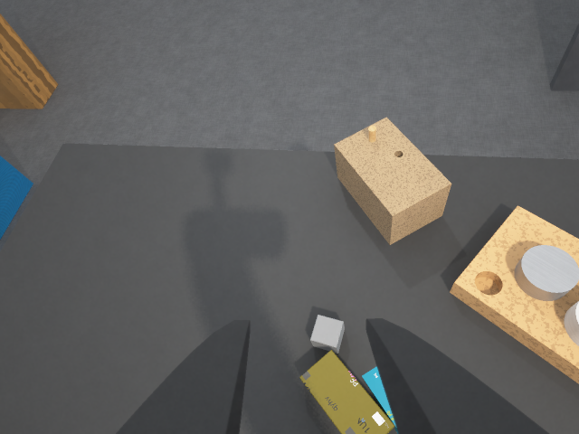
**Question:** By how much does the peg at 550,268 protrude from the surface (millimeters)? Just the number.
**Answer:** 25

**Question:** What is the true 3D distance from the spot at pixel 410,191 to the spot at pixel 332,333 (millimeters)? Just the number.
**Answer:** 187

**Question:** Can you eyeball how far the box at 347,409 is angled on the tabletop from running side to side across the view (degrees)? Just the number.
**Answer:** 52

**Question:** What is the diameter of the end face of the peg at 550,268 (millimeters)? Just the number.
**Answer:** 54

